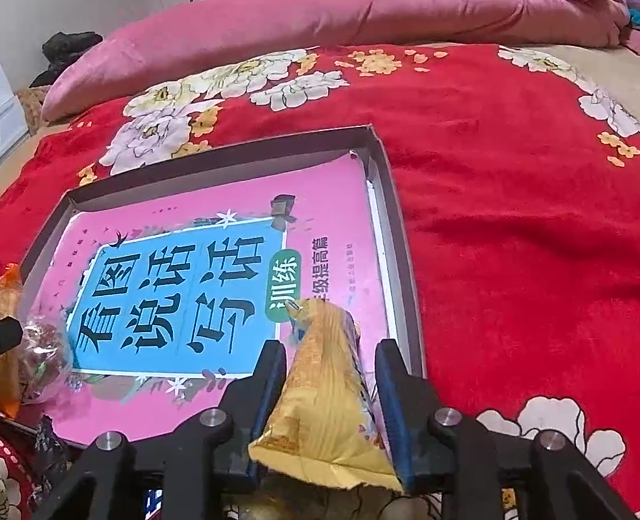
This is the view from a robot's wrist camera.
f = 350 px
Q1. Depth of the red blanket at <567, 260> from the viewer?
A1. The red blanket at <567, 260> sits about 0.175 m away.

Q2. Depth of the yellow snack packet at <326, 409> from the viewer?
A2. The yellow snack packet at <326, 409> sits about 0.081 m away.

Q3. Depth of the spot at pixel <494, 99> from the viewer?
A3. The spot at pixel <494, 99> sits about 0.288 m away.

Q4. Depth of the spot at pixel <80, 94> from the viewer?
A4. The spot at pixel <80, 94> sits about 0.578 m away.

